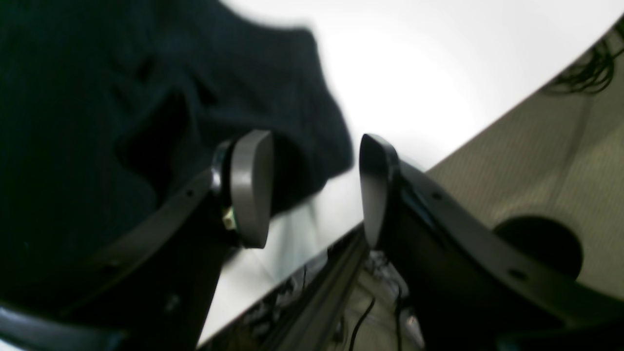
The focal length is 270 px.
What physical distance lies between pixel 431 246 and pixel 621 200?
0.91m

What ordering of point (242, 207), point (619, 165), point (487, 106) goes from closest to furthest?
point (242, 207)
point (487, 106)
point (619, 165)

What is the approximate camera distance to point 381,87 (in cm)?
13.8

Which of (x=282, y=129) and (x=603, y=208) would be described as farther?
(x=603, y=208)

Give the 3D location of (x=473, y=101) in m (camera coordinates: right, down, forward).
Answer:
(0.076, -0.035, 0.125)

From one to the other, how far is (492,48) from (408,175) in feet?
0.28

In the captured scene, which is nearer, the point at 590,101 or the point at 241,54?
the point at 241,54

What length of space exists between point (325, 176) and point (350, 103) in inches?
1.64

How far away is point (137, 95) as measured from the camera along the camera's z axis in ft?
0.54

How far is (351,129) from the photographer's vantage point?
13.7cm

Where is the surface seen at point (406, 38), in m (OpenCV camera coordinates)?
(0.046, -0.067, 0.131)

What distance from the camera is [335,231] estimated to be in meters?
0.15

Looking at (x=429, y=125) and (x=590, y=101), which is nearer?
(x=429, y=125)

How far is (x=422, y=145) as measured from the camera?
13.5 centimetres

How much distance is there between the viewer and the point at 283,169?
0.466 ft

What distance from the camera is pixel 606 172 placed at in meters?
0.64

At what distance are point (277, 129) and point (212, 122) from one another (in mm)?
40

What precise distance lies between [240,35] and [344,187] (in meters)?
0.10

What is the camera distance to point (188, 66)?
0.499ft

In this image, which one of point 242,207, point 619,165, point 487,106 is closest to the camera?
point 242,207

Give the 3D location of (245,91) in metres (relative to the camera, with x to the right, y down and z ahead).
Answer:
(-0.036, -0.046, 0.145)

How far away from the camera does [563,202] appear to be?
672 mm

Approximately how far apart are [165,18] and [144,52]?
0.93 inches
